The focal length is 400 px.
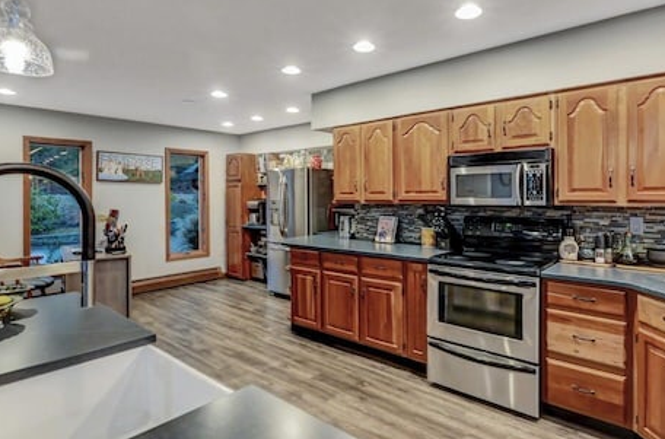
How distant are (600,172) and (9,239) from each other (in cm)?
625

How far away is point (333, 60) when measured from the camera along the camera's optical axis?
3277 mm

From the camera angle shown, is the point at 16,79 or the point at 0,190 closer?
the point at 16,79

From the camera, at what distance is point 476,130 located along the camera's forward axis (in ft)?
9.98

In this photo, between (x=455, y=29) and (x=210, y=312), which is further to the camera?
(x=210, y=312)

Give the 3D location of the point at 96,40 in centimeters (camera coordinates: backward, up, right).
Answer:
(-294, 130, -167)

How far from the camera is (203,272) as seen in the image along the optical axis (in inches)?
273

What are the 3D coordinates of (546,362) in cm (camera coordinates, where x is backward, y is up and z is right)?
(-249, -90, 136)

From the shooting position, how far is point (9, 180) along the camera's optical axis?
5155 mm

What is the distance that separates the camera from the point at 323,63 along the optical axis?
11.0 feet

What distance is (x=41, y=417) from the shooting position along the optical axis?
1343mm

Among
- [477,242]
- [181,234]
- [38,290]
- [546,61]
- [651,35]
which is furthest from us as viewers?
[181,234]

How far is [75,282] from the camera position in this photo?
16.0 ft

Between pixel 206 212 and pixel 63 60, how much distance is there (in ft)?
12.4

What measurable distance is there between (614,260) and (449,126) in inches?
61.1

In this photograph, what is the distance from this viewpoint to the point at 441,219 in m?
3.57

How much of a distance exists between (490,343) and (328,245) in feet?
5.64

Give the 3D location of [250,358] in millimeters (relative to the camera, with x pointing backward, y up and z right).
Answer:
(-3656, -1186, -691)

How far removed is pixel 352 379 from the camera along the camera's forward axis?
3158 millimetres

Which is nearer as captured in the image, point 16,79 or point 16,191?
point 16,79

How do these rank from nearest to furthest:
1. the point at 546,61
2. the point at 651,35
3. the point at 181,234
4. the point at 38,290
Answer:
1. the point at 651,35
2. the point at 546,61
3. the point at 38,290
4. the point at 181,234

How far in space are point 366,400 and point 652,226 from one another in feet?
7.46

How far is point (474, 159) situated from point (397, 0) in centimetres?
138
